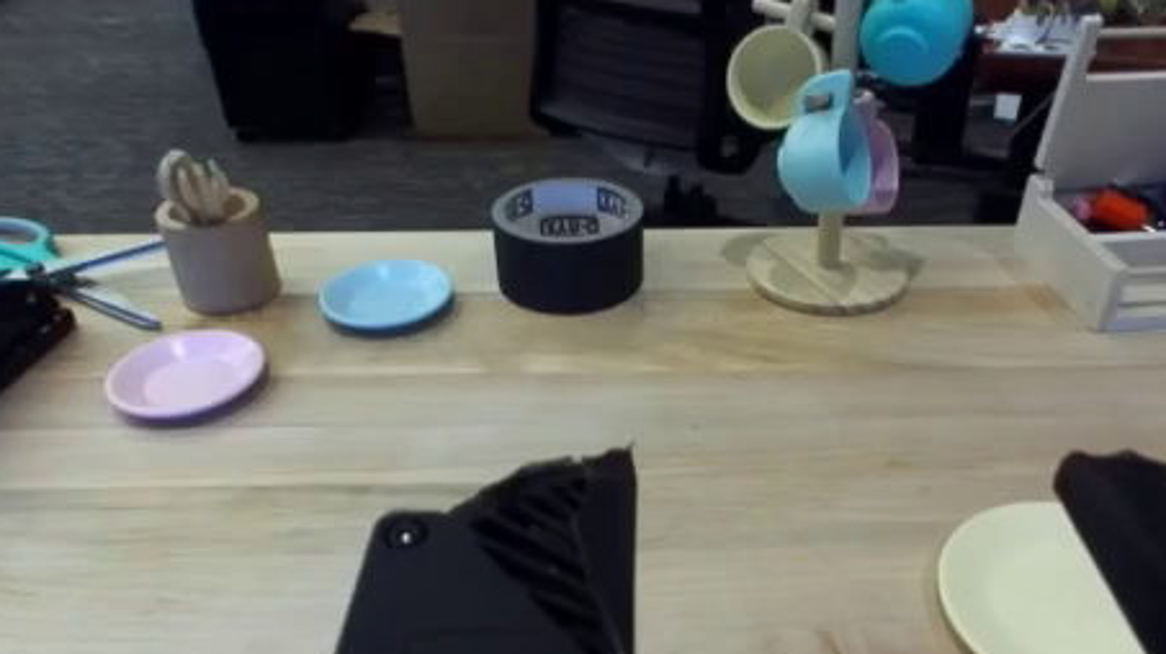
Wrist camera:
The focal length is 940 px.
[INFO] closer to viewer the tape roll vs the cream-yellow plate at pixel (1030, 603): The cream-yellow plate
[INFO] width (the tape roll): 88 mm
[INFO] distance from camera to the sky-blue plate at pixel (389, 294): 583 mm
